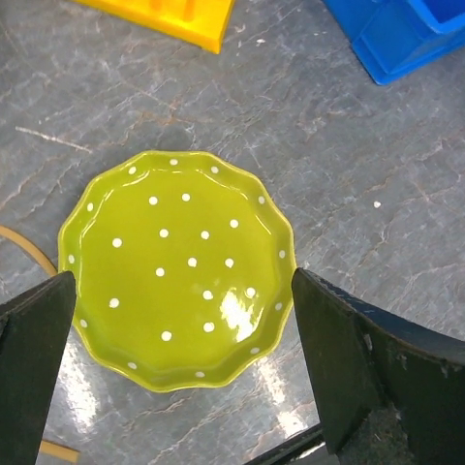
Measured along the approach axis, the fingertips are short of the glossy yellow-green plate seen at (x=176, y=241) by 119 millimeters.
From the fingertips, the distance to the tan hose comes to 218 millimeters.
